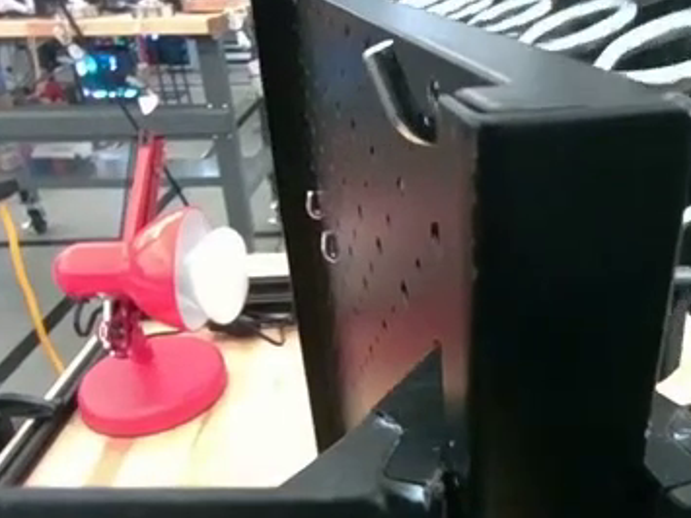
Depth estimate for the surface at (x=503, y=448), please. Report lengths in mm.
64 mm

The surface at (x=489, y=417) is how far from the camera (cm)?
6.3 cm

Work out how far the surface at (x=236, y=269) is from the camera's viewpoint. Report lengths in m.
0.586 m

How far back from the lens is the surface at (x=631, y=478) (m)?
0.061 m

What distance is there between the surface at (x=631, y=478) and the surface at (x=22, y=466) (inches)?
24.4 in

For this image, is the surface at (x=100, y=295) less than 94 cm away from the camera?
yes

